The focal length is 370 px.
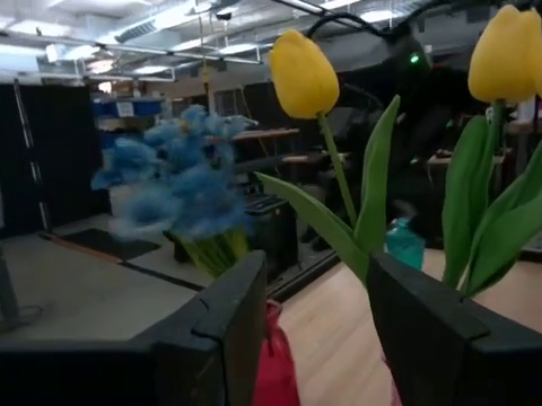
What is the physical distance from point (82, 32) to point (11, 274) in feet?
10.173

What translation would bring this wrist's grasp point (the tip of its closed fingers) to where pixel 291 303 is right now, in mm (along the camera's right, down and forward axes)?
(17, 139, 463)

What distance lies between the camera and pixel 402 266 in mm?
91

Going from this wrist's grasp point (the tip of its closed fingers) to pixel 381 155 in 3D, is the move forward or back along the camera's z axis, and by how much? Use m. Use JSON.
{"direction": "forward", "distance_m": 0.086}

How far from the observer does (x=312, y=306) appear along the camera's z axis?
0.557 meters

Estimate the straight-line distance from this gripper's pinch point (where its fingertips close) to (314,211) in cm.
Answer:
9.6

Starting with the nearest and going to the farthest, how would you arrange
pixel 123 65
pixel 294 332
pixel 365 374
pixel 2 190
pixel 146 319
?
pixel 365 374 → pixel 294 332 → pixel 146 319 → pixel 2 190 → pixel 123 65

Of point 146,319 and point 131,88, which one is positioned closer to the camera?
point 146,319

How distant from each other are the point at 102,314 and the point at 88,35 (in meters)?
3.811

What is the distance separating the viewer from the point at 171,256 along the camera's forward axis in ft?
10.695

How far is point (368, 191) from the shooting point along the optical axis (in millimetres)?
196

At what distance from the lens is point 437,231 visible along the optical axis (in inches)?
12.29

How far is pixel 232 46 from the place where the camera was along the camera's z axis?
4.996 metres

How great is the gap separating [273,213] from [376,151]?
2411 millimetres

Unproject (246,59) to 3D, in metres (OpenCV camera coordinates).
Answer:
(-0.327, -1.983, 5.067)

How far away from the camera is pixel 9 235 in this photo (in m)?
3.972

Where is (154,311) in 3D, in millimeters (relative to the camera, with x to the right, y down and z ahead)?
(-728, 682, 2319)

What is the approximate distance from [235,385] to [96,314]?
261.9 centimetres

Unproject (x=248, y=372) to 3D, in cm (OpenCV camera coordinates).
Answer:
(-0.5, 3.7, 7.8)

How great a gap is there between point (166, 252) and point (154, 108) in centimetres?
291.5

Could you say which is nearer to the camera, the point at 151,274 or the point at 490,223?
the point at 490,223

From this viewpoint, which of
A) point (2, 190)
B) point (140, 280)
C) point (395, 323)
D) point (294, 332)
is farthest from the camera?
point (2, 190)

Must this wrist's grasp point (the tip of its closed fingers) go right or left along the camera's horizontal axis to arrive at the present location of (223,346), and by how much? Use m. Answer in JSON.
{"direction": "left", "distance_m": 0.024}

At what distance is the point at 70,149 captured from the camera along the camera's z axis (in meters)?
4.452

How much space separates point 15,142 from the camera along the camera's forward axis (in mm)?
4014

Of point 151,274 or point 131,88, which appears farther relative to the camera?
point 131,88

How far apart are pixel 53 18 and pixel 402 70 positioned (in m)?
5.331
